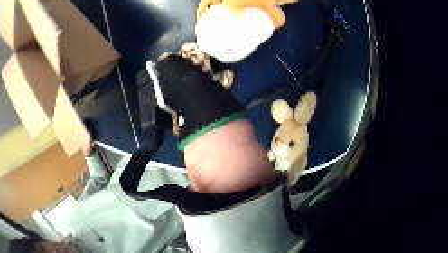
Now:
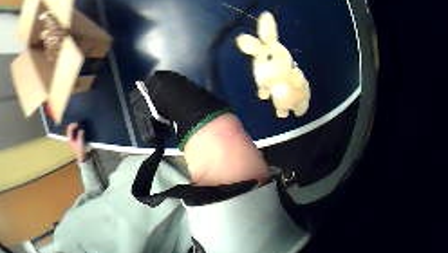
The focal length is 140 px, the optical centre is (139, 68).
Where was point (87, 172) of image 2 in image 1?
[93, 164]
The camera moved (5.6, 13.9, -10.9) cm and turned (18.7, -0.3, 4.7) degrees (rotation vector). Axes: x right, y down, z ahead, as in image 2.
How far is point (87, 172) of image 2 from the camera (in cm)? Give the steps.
Match in image 1: (93, 164)
Lens distortion: too large to triangulate
Depth by eye ≈ 47.1 cm
